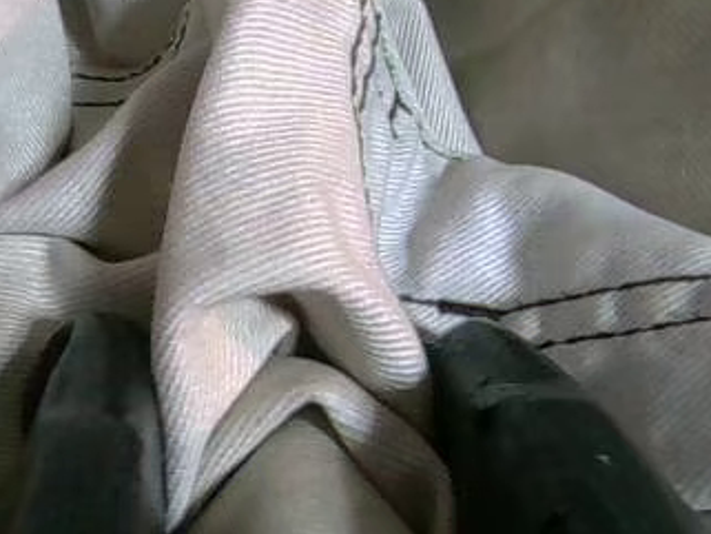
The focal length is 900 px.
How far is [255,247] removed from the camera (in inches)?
3.11

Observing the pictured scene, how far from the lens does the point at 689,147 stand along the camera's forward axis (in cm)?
11.2

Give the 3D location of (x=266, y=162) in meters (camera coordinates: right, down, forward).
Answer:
(-0.008, -0.009, 0.081)

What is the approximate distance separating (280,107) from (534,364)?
0.033 metres

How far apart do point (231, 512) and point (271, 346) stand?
18 mm

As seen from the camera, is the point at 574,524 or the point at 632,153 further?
the point at 632,153

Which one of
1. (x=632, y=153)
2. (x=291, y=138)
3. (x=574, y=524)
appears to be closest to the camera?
(x=574, y=524)

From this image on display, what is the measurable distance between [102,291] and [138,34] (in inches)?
1.67

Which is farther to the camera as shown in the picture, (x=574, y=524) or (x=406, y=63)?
(x=406, y=63)

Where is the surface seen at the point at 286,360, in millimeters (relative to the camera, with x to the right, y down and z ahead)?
(-7, 9, 87)

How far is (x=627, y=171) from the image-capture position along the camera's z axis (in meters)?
0.117

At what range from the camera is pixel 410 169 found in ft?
0.379

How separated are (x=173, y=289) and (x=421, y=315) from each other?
3.4 centimetres

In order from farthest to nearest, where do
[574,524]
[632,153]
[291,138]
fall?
[632,153] → [291,138] → [574,524]

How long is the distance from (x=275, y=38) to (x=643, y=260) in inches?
1.72

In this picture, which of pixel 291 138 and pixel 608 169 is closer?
pixel 291 138

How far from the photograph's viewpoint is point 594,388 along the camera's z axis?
92 mm

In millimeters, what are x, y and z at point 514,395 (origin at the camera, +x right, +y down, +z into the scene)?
(13, 11, 76)

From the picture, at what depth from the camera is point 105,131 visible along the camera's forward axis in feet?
0.348

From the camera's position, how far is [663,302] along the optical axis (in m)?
0.093

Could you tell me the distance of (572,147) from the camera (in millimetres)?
123

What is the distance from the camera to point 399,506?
0.082 meters

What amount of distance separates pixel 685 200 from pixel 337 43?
4.6 cm
